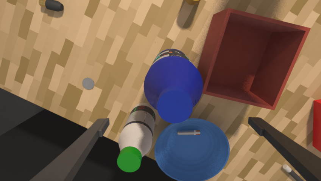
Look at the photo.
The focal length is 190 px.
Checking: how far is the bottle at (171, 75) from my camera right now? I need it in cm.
18.5

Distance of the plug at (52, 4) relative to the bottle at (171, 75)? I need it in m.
0.264

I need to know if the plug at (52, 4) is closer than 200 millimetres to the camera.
No.

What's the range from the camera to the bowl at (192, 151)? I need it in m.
0.397

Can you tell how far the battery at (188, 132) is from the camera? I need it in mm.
371

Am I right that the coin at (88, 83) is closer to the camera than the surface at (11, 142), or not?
Yes.

